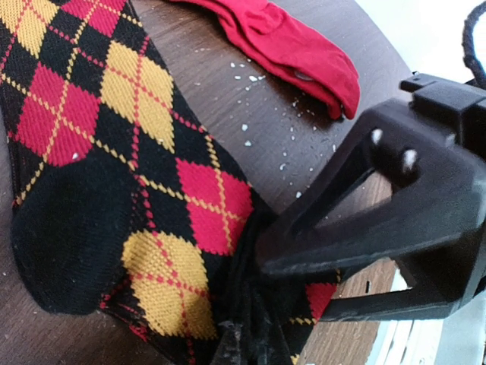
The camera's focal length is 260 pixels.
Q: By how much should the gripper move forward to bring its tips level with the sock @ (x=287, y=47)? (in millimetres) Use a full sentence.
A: The remaining forward travel before the fingers are even with the sock @ (x=287, y=47) is 138 mm.
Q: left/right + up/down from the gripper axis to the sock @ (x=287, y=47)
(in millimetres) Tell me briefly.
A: Move the gripper 25 mm right and 112 mm up.
